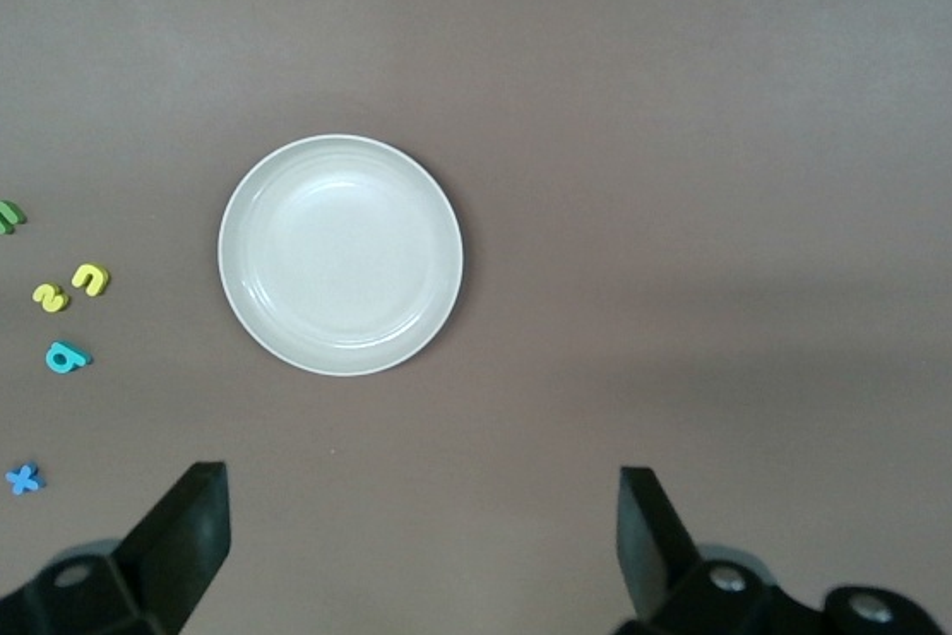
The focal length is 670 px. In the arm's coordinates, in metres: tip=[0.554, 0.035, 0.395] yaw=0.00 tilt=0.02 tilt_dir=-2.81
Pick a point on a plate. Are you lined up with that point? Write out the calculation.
Plate: at (338, 238)
Going straight down, the gripper lands at: (464, 257)
Error right in the picture ≈ -0.106 m
Error up in the picture ≈ 0.014 m
Picture right, in the arm's axes = (cos(yaw), sin(yaw)) = (cos(0.00), sin(0.00)) = (1.000, 0.000)
Picture up, in the arm's axes = (-sin(yaw), cos(yaw)) = (0.000, 1.000)
Move = error right * picture right + error up * picture up = -0.106 * (1.000, 0.000) + 0.014 * (0.000, 1.000) = (-0.106, 0.014) m
New position = tip + move = (0.554, 0.035) + (-0.106, 0.014) = (0.448, 0.049) m
Length of the move = sqrt((-0.106)^2 + 0.014^2) = 0.107 m
Lined up (within 0.02 m)? 0.107 >= 0.02, so no
